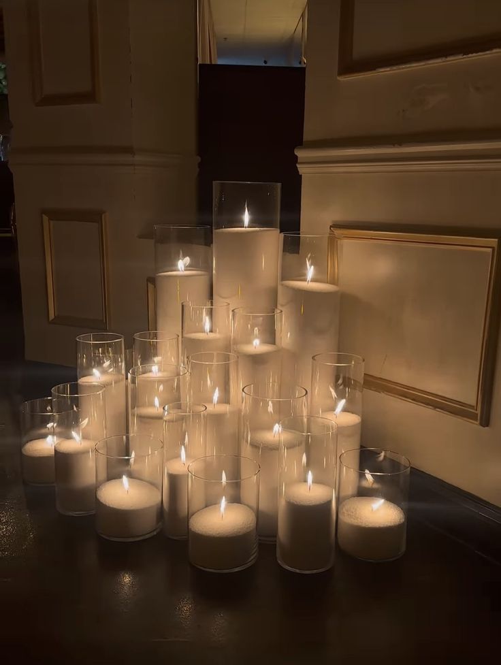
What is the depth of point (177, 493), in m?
1.032
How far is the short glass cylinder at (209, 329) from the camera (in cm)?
127.3
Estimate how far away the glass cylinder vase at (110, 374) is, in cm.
128.7
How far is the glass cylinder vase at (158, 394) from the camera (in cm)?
118.7
